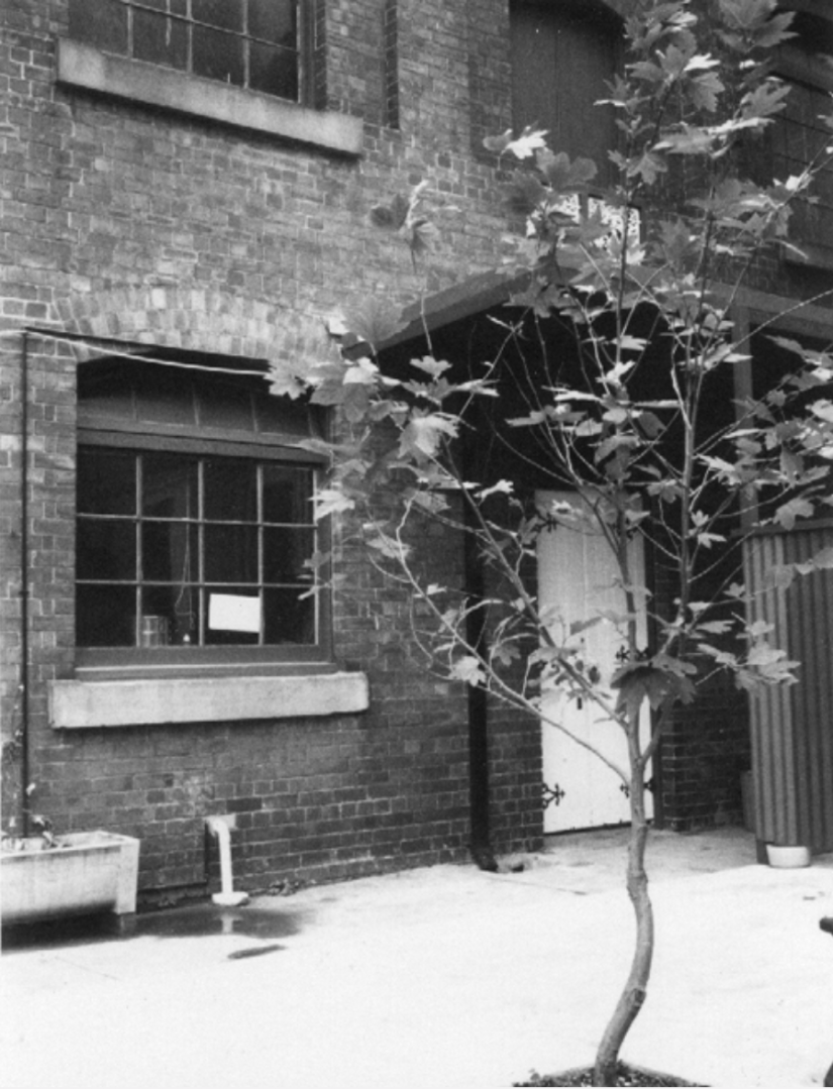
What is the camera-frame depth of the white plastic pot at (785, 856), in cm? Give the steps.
Edge pixels: (766, 856), (810, 858)
Physical size across the line of sight ≈ 27.0 cm
Size in pixels = sqrt((810 - 766)^2 + (858 - 856)^2) = 44 px
Focal length ≈ 1400 px
Depth = focal length * physical size / size in pixels = 1400 * 27.0 / 44 = 859.1 cm
